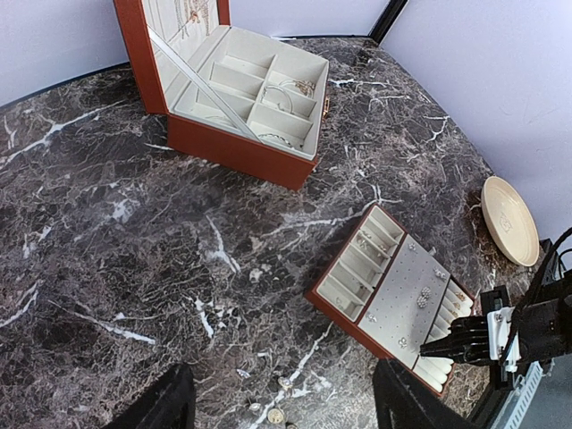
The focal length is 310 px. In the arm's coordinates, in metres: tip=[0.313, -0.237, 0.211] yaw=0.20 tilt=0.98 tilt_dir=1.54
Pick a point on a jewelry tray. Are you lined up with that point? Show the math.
Jewelry tray: at (384, 290)
Where the gripper would land if lowered vertically: (215, 375)
Offset right in the picture ~ 0.179 m
Offset up in the picture ~ 0.090 m
Picture right, in the arm's axes = (cos(yaw), sin(yaw)) = (cos(0.20), sin(0.20)) = (0.980, 0.199)
Picture up, in the arm's axes = (-sin(yaw), cos(yaw)) = (-0.199, 0.980)
Move = offset right * picture right + offset up * picture up = 0.179 * (0.980, 0.199) + 0.090 * (-0.199, 0.980) = (0.158, 0.124) m
Target = tip + move = (0.313, -0.237) + (0.158, 0.124) = (0.471, -0.113) m
Distance to move = sqrt(0.158**2 + 0.124**2) = 0.201 m
Lined up (within 0.02 m)? 0.201 >= 0.02, so no
